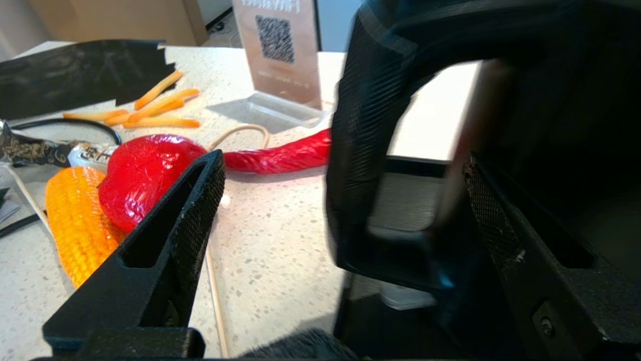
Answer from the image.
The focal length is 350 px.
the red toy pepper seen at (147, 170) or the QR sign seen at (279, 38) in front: The red toy pepper
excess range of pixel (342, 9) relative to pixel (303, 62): 122.7 centimeters
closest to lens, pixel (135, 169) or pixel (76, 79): Pixel (135, 169)
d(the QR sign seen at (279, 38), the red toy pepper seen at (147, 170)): 19.3 centimeters
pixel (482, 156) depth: 11.6 centimeters
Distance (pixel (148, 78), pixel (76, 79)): 11.6 centimeters
